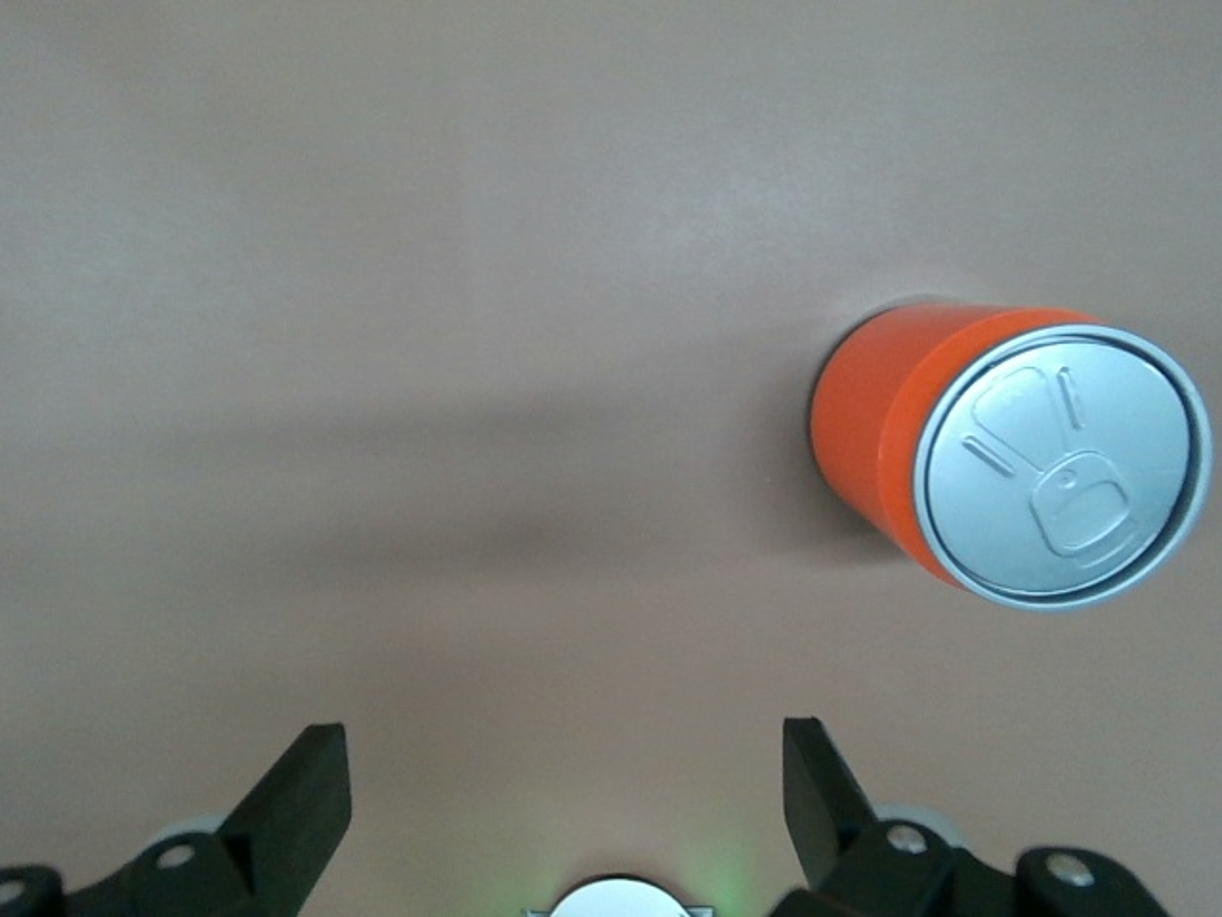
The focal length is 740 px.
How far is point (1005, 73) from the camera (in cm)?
55.6
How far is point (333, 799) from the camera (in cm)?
14.5
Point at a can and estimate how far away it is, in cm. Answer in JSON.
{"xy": [1024, 447], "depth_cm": 41.1}
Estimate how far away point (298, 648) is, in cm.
66.7
